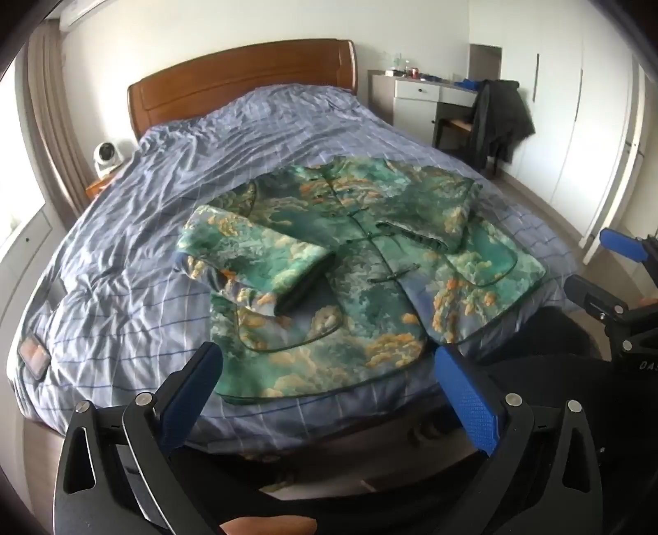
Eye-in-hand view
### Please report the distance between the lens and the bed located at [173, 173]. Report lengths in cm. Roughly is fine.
I'd say 82 cm.

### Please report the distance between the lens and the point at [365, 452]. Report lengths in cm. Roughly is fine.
I'd say 63 cm.

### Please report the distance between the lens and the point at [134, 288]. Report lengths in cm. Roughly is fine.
I'd say 39 cm.

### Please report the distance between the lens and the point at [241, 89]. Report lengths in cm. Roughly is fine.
I'd say 144 cm.

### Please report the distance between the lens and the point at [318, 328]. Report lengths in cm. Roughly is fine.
I'd say 31 cm.

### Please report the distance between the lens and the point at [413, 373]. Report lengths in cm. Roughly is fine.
I'd say 31 cm.

